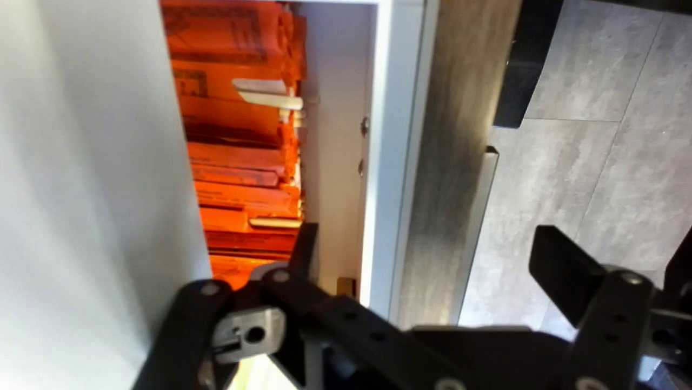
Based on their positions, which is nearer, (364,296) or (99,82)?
(99,82)

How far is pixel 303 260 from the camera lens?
0.127m

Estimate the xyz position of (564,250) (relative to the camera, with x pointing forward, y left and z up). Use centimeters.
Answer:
(13.6, -7.4, -1.9)

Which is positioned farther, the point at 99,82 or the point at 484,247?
the point at 484,247

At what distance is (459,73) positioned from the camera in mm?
101

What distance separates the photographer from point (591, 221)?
1092 millimetres

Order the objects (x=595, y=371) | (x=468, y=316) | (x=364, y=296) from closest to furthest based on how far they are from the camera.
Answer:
1. (x=595, y=371)
2. (x=364, y=296)
3. (x=468, y=316)

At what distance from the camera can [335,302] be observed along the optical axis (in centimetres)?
9.5

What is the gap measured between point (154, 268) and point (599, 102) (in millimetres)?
1058

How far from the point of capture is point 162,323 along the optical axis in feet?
0.341

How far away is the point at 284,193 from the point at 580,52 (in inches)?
35.90

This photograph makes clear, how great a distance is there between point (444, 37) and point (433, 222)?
5.4 cm

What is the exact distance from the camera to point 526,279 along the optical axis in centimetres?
121.3

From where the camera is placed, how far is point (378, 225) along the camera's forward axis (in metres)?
0.127

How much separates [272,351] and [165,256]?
40 millimetres

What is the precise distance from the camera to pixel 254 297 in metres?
0.114

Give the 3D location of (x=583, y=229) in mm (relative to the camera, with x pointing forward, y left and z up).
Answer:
(1108, -652, -93)

